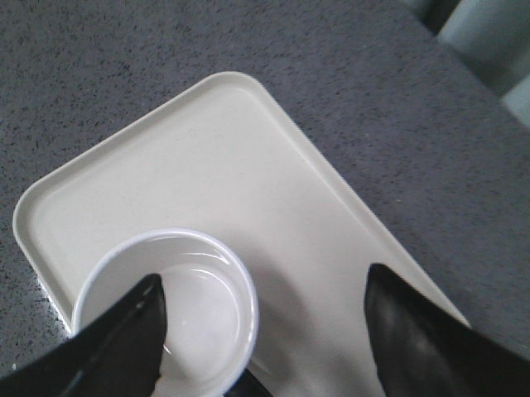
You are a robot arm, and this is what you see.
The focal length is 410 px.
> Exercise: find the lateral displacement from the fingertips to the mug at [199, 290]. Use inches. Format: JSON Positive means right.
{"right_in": -2.0}
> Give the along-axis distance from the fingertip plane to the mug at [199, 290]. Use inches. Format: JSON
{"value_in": 6.0}
